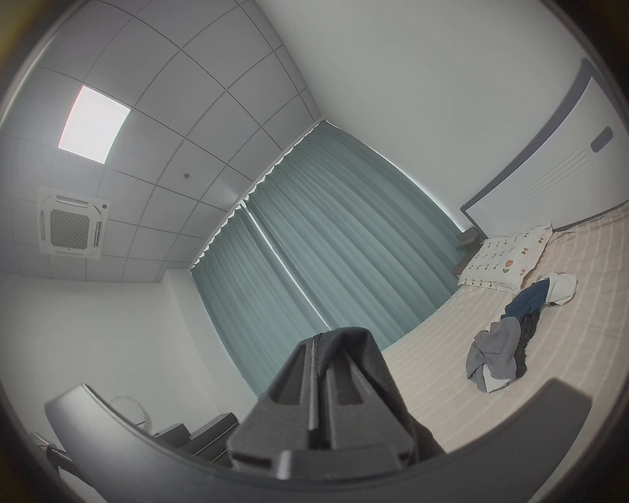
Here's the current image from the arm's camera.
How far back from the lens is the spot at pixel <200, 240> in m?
2.46 m
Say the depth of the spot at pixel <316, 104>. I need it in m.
1.80 m
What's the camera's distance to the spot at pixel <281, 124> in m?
1.79 m
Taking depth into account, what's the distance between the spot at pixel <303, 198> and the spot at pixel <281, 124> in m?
1.00 m
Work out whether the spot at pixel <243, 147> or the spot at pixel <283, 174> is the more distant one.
the spot at pixel <283, 174>
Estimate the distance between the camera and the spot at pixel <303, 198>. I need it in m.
2.03 m
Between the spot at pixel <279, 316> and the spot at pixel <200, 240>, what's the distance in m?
1.80 m
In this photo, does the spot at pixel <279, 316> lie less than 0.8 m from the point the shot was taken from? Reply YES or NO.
NO
